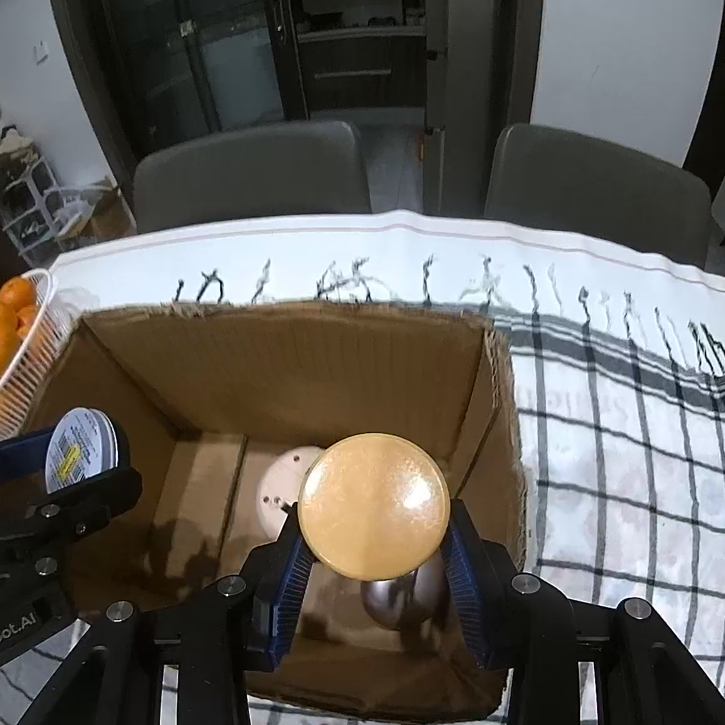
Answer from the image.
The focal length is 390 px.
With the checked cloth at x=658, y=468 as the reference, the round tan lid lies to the left in the picture.
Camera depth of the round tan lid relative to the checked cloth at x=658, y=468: closer.
